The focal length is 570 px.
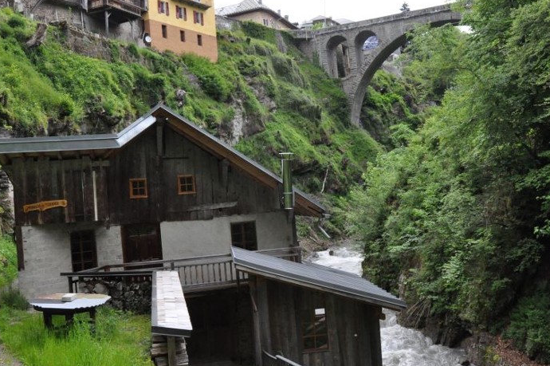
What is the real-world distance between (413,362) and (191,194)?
8.07 metres

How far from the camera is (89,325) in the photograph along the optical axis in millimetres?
8948

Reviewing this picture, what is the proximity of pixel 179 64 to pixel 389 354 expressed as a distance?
112ft

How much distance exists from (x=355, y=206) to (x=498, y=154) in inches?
664

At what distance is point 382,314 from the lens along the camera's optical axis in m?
13.1

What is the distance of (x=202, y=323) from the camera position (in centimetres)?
1579

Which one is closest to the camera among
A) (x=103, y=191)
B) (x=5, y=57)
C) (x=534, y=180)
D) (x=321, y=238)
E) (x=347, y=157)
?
(x=534, y=180)

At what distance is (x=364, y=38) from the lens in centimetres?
6414

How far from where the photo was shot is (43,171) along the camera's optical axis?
15199 millimetres

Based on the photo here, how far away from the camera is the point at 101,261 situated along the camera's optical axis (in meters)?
15.9

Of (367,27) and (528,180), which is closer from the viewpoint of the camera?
(528,180)

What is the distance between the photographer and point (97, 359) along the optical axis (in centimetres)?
698

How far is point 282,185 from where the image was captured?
1672 cm

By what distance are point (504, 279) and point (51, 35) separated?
1193 inches

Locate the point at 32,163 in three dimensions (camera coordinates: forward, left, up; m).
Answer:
(15.08, 6.44, 0.51)

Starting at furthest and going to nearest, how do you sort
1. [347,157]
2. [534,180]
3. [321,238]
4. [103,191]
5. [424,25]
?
[347,157] > [321,238] > [424,25] > [103,191] > [534,180]

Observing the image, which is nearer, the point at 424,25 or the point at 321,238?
the point at 424,25

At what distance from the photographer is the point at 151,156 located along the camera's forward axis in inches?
644

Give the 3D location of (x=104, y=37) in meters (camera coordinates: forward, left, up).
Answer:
(39.54, 11.94, 10.18)

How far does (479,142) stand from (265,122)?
34.1m

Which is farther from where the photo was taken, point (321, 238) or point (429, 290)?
point (321, 238)

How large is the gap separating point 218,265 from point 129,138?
426cm

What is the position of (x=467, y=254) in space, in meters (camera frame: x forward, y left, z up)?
(16.00, -5.40, -2.01)
